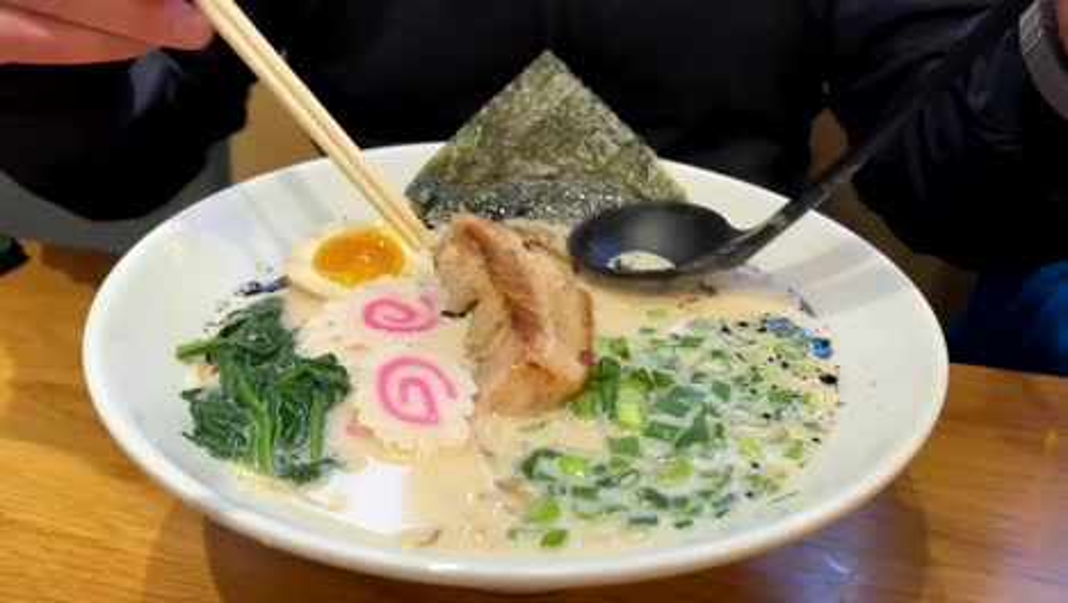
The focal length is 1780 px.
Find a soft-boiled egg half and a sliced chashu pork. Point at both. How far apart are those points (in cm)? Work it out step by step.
Soft-boiled egg half: pixel (345, 259), depth ~ 54.9 cm
Sliced chashu pork: pixel (516, 316), depth ~ 49.1 cm
Offset across the image ~ 5.6 cm
Depth offset = 54.9 - 49.1 = 5.8 cm
Total distance = sqrt(offset across the image**2 + depth offset**2) = sqrt(5.6**2 + 5.8**2) = 8.1 cm
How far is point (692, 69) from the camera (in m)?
0.681
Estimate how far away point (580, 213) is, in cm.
59.6
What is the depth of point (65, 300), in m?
0.588
